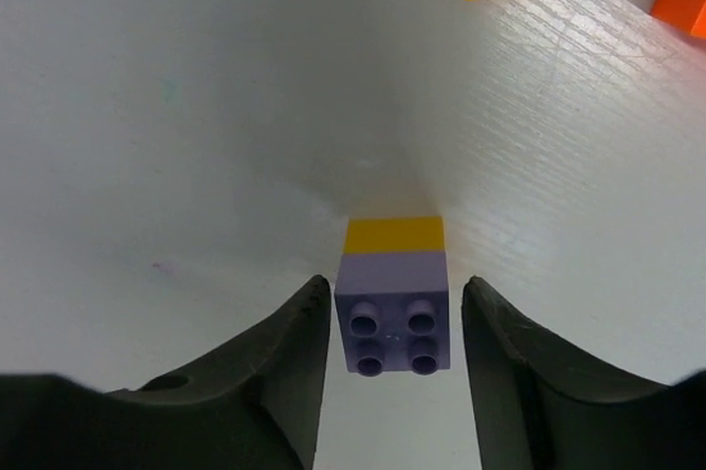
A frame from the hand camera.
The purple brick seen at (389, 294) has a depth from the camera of 13.4 cm.
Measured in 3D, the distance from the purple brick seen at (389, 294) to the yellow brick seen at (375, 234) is 3.1 cm.
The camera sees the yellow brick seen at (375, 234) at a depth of 16.1 cm.
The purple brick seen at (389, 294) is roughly 3.0 cm across.
